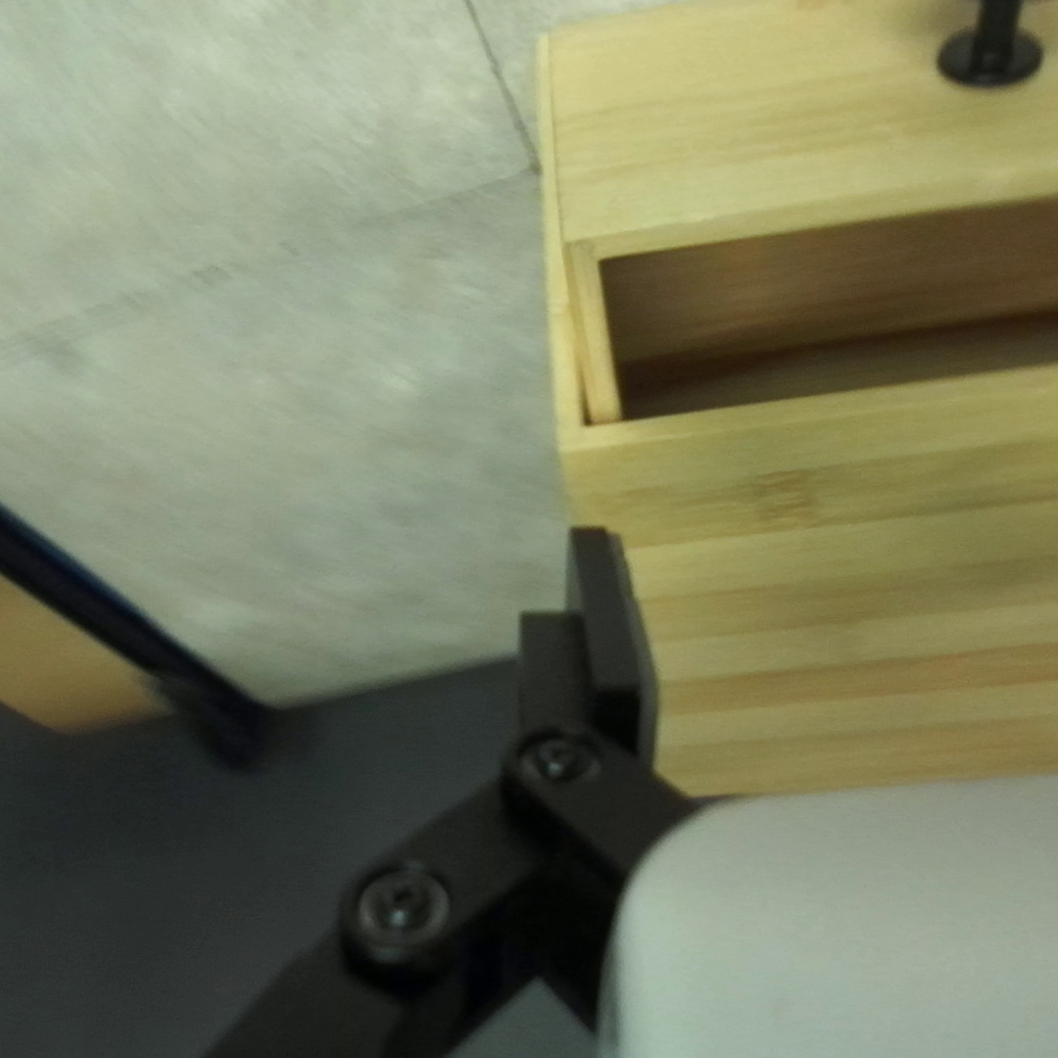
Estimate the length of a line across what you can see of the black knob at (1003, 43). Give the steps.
Real size ≈ 1.6 cm
Edge pixels: (943, 43), (1040, 43)
Size in pixels = 1040 − 943 = 97 px
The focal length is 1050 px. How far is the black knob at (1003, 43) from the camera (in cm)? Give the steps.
Distance = focal length × real size ÷ size in pixels = 1050 × 1.6 ÷ 97 = 17.3 cm
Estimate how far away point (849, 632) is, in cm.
26.9
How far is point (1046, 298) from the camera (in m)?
0.267
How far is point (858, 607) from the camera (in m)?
0.260
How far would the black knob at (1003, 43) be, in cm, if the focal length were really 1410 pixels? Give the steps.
Distance = focal length × real size ÷ size in pixels = 1410 × 1.6 ÷ 97 = 23.3 cm
